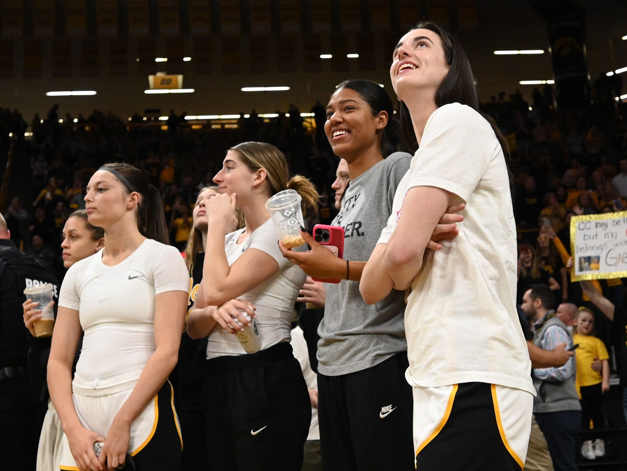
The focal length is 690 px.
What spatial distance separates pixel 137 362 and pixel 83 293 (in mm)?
364

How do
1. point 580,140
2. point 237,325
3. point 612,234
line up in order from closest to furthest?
point 237,325 → point 612,234 → point 580,140

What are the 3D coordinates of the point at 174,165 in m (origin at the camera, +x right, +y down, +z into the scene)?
(-3.03, -1.54, 15.06)

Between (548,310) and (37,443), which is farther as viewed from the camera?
(548,310)

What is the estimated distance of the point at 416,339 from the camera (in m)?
1.72

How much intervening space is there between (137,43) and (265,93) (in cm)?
341

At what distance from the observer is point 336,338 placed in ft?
7.54

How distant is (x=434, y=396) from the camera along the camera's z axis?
64.5 inches

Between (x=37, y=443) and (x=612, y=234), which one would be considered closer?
(x=37, y=443)

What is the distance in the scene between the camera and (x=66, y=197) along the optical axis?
44.9 feet

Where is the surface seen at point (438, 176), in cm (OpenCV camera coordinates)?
(30, -14, 167)

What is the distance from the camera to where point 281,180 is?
294 cm

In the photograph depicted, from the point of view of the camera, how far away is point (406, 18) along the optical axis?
13561 mm

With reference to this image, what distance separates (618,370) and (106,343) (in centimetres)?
512

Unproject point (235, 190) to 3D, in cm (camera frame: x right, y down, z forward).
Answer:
(-32, -19, 285)

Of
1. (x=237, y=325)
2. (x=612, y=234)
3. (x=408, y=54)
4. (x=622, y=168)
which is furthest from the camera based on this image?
(x=622, y=168)

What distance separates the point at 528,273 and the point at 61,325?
750 centimetres

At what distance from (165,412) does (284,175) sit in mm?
1098

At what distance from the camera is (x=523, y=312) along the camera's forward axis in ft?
21.6

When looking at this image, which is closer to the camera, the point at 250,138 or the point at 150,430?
the point at 150,430

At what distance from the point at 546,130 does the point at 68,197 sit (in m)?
10.1

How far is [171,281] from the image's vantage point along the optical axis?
2633mm

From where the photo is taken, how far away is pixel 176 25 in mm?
13229
